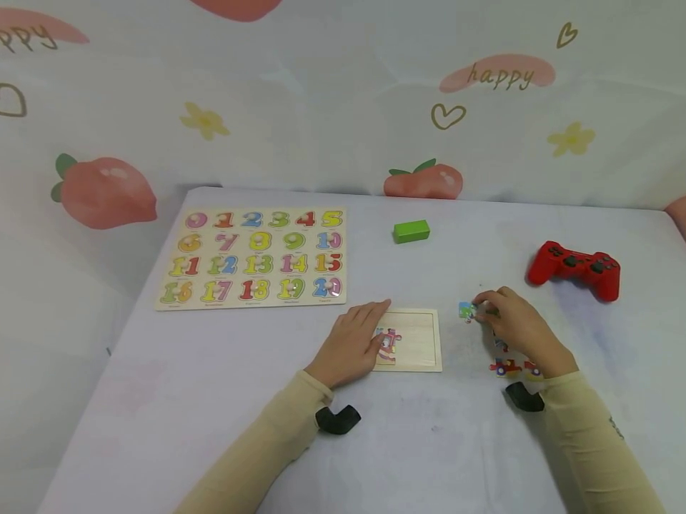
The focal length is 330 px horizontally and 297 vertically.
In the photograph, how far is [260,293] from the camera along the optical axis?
56.7 centimetres

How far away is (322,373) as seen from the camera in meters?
0.451

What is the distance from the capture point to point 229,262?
60.5 centimetres

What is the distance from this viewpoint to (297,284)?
0.571m

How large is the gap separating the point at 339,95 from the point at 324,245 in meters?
0.270

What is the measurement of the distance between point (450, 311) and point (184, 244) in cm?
47.6

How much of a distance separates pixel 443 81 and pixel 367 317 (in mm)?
380

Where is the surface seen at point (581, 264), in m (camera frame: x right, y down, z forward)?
(0.404, 0.014, 0.514)

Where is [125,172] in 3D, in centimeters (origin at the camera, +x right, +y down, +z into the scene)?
(-37.5, -16.5, 64.6)

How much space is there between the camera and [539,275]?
54.1 centimetres

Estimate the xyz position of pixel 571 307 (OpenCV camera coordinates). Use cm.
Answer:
(39.2, 9.8, 52.2)

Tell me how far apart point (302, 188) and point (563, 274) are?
513 mm

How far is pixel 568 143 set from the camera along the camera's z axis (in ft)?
1.723

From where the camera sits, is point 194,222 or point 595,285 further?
point 194,222

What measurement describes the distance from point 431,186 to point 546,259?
0.259m

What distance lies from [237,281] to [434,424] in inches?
15.30

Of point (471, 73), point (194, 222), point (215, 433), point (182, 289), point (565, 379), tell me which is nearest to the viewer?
point (565, 379)

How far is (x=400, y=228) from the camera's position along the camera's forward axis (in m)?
0.605

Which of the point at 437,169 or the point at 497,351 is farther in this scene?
the point at 437,169

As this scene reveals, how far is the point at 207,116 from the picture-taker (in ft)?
1.776

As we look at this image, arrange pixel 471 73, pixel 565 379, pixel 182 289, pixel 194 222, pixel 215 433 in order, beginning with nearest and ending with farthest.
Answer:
pixel 565 379, pixel 471 73, pixel 215 433, pixel 182 289, pixel 194 222

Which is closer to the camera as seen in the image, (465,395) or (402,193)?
(465,395)

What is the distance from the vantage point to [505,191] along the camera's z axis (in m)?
0.647
